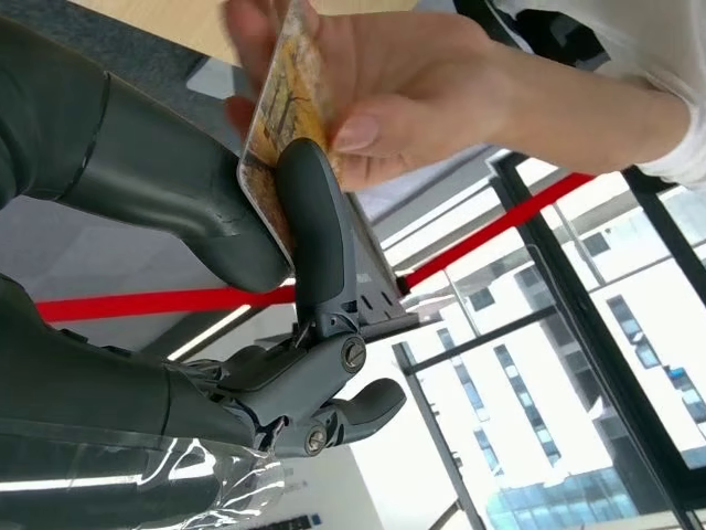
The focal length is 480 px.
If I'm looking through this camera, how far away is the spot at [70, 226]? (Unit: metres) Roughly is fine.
2.0

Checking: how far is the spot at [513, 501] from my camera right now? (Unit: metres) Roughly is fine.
3.6

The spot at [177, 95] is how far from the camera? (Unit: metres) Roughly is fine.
1.5

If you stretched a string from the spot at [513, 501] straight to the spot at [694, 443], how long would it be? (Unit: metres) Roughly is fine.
1.3

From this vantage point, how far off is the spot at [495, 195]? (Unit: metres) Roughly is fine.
3.7

